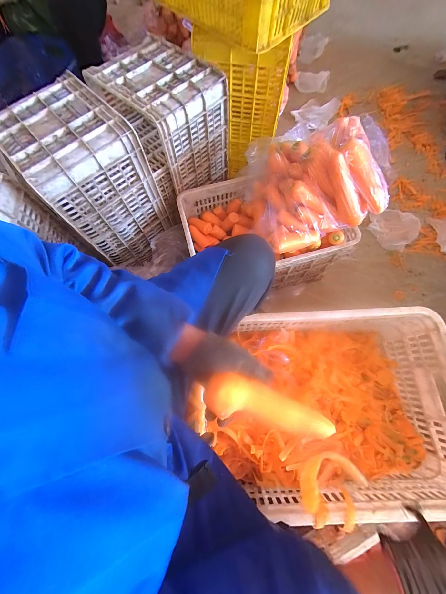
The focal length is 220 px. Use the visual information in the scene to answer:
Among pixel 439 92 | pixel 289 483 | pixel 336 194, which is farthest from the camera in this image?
pixel 439 92

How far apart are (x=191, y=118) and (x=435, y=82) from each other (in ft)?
5.256

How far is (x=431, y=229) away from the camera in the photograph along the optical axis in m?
1.020

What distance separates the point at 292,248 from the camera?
2.064 ft

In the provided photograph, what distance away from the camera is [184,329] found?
0.336 m

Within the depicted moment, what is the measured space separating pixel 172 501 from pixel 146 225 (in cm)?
76.5

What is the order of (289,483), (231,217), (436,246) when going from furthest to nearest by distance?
(436,246), (231,217), (289,483)

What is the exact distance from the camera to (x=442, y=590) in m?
0.210

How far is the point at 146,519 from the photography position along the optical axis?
16.9cm

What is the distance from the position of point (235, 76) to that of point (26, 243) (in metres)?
0.815

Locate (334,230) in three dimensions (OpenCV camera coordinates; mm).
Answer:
(328, -196, 660)

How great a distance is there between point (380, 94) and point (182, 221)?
1.469 metres

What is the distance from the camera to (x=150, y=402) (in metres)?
0.236

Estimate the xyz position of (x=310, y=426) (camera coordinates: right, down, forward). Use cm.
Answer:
(11.3, 16.7, 28.8)

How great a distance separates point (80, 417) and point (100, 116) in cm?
71.1

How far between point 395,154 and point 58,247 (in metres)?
1.572

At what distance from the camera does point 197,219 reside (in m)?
0.825

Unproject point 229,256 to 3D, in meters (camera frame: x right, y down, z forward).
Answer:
(0.012, -0.071, 0.391)

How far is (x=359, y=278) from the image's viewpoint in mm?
931

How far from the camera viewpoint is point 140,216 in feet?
2.434

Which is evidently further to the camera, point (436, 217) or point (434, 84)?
point (434, 84)

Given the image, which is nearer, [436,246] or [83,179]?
[83,179]

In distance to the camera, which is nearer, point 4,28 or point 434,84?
point 4,28
